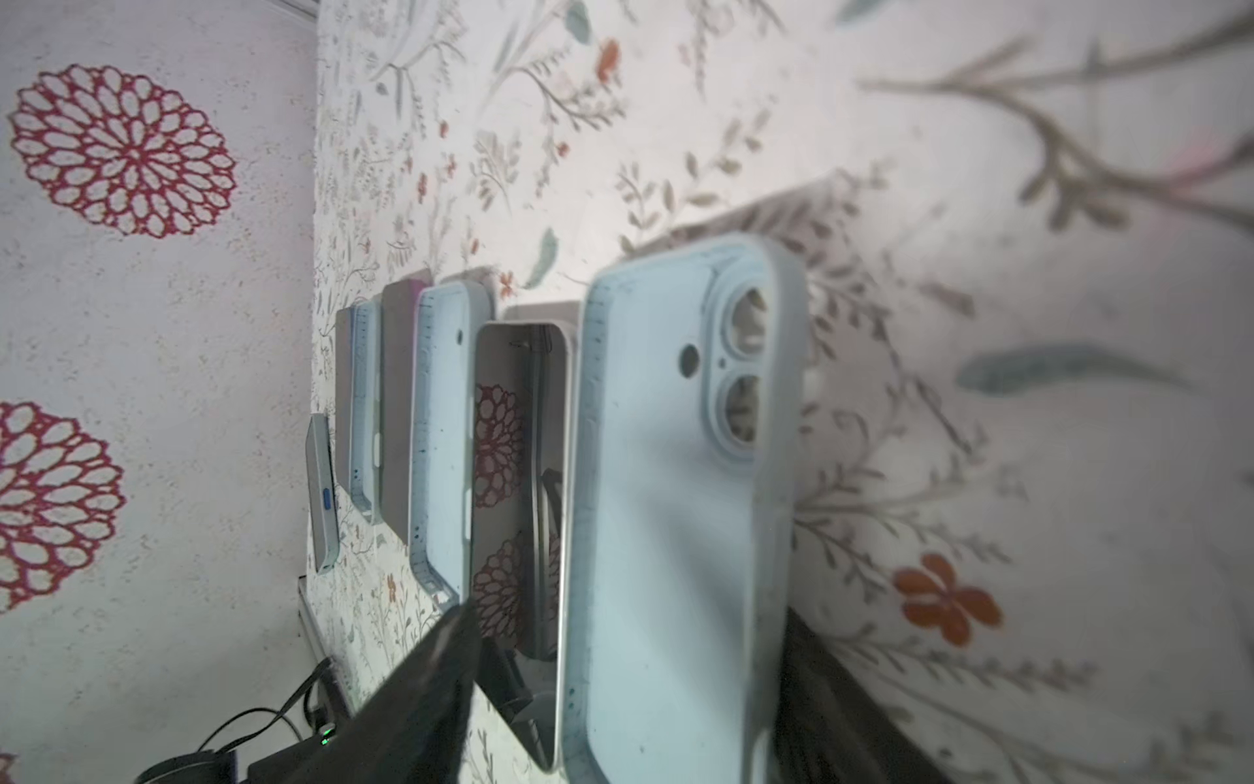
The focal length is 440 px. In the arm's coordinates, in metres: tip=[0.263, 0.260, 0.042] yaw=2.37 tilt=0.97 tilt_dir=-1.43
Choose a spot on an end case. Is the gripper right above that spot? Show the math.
End case: at (677, 507)
Going straight down, the gripper lands at: (685, 601)
Offset right in the picture ≈ -0.003 m
Offset up in the picture ≈ 0.022 m
Picture right, in the arm's axes = (cos(yaw), sin(yaw)) = (cos(2.37), sin(2.37)) = (-0.717, 0.697)
Picture up, in the arm's axes = (-sin(yaw), cos(yaw)) = (-0.697, -0.717)
Move = offset right × picture right + offset up × picture up = -0.003 × (-0.717, 0.697) + 0.022 × (-0.697, -0.717) = (-0.013, -0.018) m
Target = tip + move = (0.263, 0.260) + (-0.013, -0.018) = (0.250, 0.242) m
Length of the move = √((-0.013)² + (-0.018)²) = 0.022 m
Lined up (within 0.02 m)? 0.022 ≥ 0.02, so no
